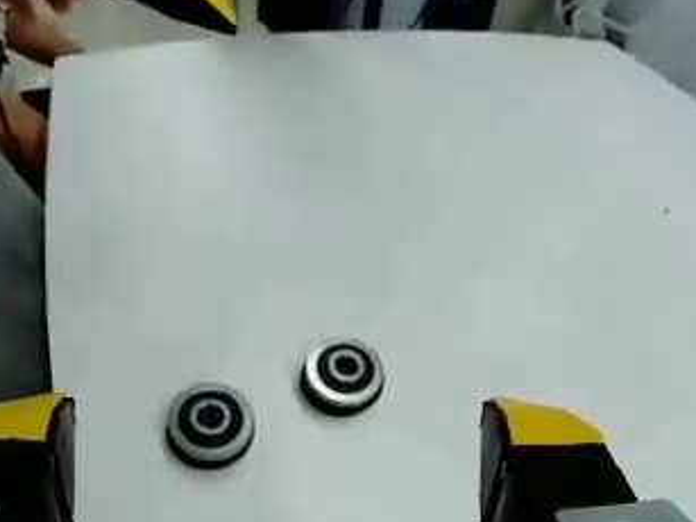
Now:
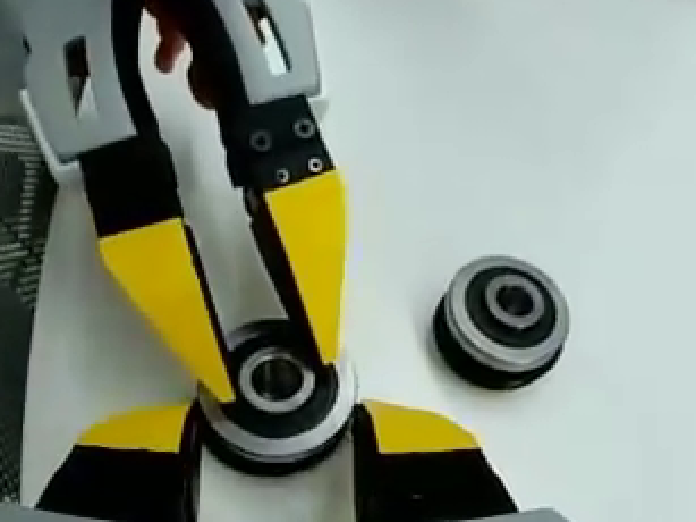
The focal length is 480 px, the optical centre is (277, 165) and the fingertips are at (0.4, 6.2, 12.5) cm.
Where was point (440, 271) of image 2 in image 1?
[305, 343]
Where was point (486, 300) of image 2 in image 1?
[328, 365]
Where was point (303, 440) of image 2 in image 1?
[227, 448]
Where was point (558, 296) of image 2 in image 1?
[377, 359]
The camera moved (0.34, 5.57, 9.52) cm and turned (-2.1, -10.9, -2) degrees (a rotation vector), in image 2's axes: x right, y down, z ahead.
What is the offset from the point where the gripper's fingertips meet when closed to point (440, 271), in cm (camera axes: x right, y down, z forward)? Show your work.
Same point in image 1: (305, 343)
Lens distortion: too large to triangulate
Depth by eye ≈ 16.6 cm
Right of the camera ≈ 6.0 cm
Down from the camera ≈ 3.9 cm
From the fingertips = (right, down, depth) - fingertips = (6.0, 3.9, 16.6) - (0.4, 6.2, 12.5) = (5.6, -2.3, 4.1) cm
Is that point where the fingertips would close? no
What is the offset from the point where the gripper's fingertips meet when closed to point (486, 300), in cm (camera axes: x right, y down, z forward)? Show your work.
Same point in image 1: (328, 365)
Lens distortion: too large to triangulate
Depth by eye ≈ 13.1 cm
Right of the camera ≈ 6.3 cm
Down from the camera ≈ 4.1 cm
From the fingertips = (right, down, depth) - fingertips = (6.3, 4.1, 13.1) - (0.4, 6.2, 12.5) = (5.9, -2.1, 0.6) cm
Is that point where the fingertips would close? no
